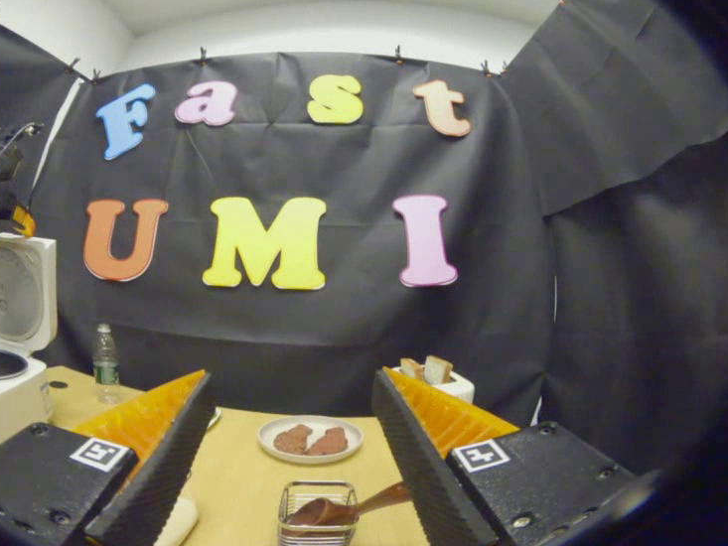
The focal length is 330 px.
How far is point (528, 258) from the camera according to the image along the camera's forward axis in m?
0.928

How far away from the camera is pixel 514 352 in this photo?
88.9cm

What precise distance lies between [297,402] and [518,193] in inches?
40.31

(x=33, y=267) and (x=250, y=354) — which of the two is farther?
(x=250, y=354)

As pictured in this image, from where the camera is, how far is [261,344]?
2.745 ft

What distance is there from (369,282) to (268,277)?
288 mm

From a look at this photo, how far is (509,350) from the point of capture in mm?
891

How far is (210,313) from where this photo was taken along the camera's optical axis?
829mm

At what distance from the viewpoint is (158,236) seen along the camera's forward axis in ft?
2.738

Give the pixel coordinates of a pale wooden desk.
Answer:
[237,491]

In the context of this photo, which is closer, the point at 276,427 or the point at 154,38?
the point at 276,427

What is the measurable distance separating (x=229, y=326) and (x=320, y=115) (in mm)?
841

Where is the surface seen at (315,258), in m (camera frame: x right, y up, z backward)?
(-0.138, 0.046, -0.902)

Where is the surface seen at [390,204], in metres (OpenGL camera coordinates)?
(0.086, 0.230, -0.949)

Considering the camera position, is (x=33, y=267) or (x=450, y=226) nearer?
(x=33, y=267)

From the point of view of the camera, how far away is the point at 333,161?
95.6cm

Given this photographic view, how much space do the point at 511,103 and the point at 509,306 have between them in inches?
37.09

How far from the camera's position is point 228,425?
23.07 inches
